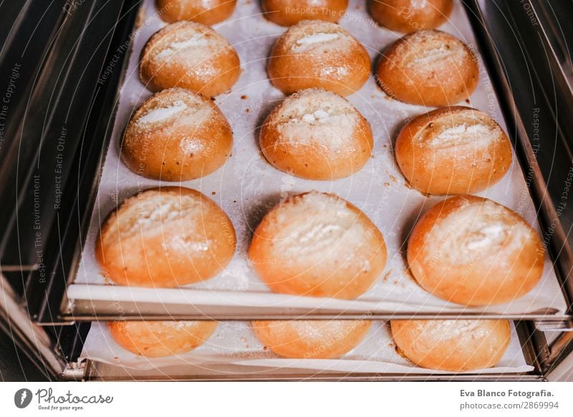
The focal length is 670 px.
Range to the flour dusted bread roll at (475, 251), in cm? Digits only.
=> 49.9
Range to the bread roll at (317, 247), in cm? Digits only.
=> 50.2
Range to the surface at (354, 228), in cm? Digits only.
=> 51.0
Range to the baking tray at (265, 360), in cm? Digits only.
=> 56.1
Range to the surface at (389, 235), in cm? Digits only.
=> 54.2
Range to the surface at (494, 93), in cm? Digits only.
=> 62.9
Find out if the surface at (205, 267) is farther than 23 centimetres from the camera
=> Yes.
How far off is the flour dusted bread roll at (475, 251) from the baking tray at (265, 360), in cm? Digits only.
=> 19.6
